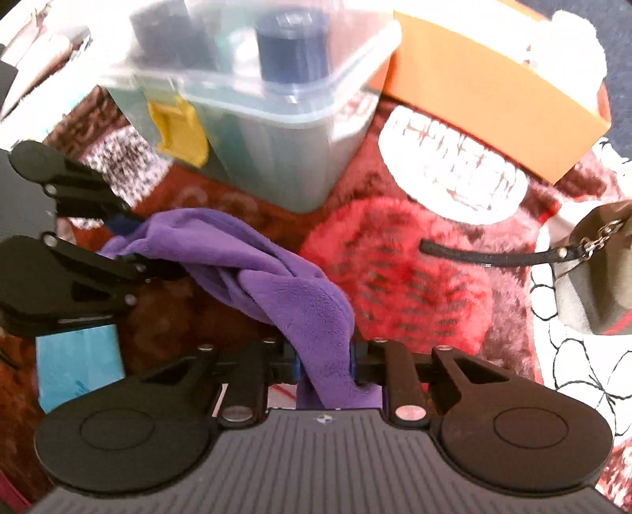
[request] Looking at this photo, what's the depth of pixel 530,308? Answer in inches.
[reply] 7.8 inches
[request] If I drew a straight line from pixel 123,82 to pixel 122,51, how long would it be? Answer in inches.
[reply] 1.0 inches
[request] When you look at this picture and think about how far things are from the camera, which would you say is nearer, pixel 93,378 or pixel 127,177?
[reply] pixel 93,378
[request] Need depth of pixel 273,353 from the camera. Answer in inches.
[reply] 3.8 inches
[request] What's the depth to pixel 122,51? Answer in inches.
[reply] 5.3 inches
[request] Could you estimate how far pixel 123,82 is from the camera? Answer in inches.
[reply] 5.8 inches
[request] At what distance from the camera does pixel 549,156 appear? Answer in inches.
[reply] 7.7 inches
